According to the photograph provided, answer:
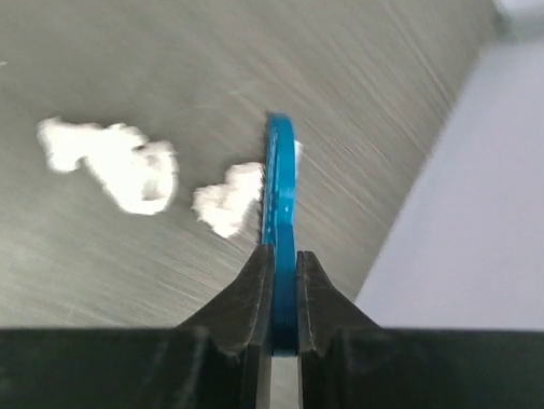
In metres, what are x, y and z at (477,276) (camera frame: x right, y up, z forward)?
(0.206, -0.072, 0.411)

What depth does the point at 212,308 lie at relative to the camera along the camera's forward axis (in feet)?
0.299

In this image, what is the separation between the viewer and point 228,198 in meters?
0.340

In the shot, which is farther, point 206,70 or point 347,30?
point 347,30

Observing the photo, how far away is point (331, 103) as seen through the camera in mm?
387

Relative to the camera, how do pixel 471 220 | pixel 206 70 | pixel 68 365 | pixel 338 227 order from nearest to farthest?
pixel 68 365
pixel 206 70
pixel 338 227
pixel 471 220

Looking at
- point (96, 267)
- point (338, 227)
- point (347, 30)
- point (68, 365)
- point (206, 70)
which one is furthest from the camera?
point (338, 227)

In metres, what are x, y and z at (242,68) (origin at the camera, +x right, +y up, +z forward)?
(-0.023, 0.107, 0.332)

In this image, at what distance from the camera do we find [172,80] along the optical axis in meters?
0.304

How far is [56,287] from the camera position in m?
0.284

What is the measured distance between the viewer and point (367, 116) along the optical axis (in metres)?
0.416

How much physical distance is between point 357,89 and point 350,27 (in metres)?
0.056

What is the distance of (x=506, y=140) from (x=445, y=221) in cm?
11.7

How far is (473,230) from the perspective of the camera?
1.440 feet

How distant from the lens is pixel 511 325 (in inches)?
14.44

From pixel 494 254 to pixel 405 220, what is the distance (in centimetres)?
10.1

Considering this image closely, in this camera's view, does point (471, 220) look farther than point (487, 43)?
No

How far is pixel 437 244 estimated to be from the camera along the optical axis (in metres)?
0.460

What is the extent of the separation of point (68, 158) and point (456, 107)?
0.426 metres

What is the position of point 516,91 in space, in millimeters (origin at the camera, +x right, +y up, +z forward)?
(296, 137, 491)

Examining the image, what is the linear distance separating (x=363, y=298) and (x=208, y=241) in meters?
0.205

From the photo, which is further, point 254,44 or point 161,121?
point 254,44

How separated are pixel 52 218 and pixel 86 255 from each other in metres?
0.033
